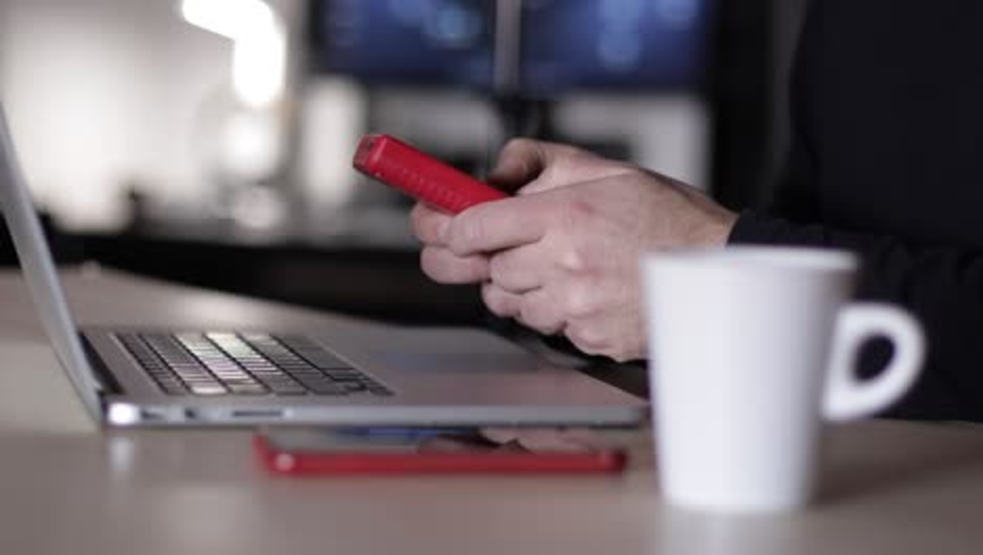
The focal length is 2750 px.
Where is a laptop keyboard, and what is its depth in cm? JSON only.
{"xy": [244, 364], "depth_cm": 128.5}
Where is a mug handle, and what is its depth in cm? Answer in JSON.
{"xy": [847, 352], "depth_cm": 100.5}
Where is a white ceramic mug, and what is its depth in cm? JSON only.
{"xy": [761, 368], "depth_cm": 98.2}
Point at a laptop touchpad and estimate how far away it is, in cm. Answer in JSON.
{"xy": [456, 352], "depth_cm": 140.6}
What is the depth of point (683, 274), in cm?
98.3
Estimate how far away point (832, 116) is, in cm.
188.2
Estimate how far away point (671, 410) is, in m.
1.007
